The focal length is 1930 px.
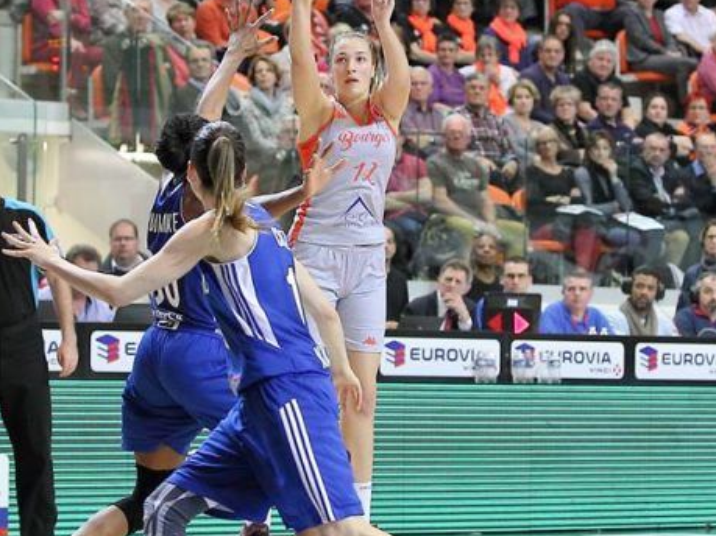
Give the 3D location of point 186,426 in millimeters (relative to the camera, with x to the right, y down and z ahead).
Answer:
(-732, 675, 8217)

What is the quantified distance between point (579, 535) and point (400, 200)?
2977 millimetres

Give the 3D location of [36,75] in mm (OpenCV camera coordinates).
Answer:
(-2689, -1613, 16120)

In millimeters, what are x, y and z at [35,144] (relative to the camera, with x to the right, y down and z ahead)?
(-2547, -978, 15188)

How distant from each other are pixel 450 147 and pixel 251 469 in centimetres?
932

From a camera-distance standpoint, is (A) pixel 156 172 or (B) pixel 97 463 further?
(A) pixel 156 172

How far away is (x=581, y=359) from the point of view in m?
14.9

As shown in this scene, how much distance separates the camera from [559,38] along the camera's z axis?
69.9ft

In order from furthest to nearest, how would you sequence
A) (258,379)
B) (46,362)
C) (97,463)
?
(97,463) → (46,362) → (258,379)

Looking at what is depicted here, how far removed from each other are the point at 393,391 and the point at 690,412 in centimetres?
268

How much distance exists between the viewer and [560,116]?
18.7 meters

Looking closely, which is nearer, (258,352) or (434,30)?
(258,352)

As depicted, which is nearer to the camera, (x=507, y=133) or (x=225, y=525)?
(x=225, y=525)

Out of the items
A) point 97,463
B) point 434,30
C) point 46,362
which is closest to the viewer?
point 46,362

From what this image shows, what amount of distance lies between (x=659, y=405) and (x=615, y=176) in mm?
2269

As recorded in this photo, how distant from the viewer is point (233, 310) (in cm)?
654

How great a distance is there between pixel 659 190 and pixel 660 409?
225 cm

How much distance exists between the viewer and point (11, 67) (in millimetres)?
16163

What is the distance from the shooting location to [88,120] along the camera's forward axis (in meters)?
15.8

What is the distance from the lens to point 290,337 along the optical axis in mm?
6577

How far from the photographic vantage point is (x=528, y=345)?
1470cm

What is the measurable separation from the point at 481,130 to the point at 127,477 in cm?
478

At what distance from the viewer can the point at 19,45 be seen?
16.4 metres
